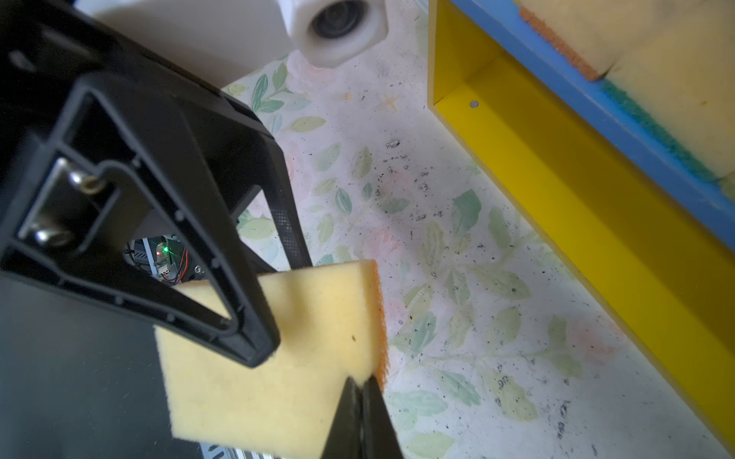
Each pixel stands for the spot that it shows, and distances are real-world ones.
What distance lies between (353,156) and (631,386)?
354 millimetres

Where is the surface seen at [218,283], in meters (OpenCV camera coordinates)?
(-0.041, 0.011, 0.074)

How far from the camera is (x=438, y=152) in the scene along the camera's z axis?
1.030 ft

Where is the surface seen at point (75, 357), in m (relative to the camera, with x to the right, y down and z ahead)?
(-0.419, 0.157, 0.376)

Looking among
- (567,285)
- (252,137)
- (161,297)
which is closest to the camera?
(161,297)

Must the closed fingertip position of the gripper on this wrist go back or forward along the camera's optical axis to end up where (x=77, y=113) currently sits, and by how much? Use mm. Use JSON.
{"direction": "back", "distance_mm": 37}

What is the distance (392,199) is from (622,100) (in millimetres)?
206

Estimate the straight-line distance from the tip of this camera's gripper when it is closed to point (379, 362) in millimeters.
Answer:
14

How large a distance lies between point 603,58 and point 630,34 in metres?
0.01

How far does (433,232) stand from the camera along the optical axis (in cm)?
29.4

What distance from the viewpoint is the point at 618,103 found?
140 millimetres

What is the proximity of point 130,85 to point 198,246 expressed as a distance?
0.04 meters

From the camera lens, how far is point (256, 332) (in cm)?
7.9

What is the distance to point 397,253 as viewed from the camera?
0.30m

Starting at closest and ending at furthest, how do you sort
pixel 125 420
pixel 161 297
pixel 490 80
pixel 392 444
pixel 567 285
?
pixel 392 444 → pixel 161 297 → pixel 567 285 → pixel 490 80 → pixel 125 420

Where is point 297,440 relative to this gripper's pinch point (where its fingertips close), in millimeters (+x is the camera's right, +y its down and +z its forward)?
(-22, 17, 0)

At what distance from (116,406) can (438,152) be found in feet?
1.71

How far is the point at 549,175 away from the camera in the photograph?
267 mm

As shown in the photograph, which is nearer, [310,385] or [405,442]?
[310,385]

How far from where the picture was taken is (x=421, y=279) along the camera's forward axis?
0.29 metres

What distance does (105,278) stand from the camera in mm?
81

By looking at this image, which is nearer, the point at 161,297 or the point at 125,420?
the point at 161,297

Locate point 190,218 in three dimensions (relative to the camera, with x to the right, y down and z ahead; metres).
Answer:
(-0.046, -0.006, 0.070)

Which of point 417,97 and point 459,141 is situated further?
point 417,97

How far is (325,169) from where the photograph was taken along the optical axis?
0.35 metres

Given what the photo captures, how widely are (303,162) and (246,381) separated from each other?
302 millimetres

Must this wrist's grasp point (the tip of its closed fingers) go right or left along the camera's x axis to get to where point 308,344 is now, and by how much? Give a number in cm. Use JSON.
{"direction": "left", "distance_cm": 1.8}
